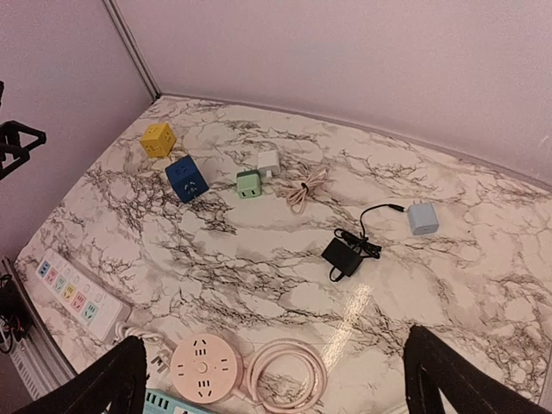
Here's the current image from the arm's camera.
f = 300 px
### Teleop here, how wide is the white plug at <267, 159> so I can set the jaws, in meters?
0.042 m

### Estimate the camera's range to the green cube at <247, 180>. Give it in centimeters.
54.0 cm

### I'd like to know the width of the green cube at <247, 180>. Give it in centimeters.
4.1 cm

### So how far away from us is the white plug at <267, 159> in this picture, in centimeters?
56.1 cm

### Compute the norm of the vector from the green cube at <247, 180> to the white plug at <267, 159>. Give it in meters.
0.060 m

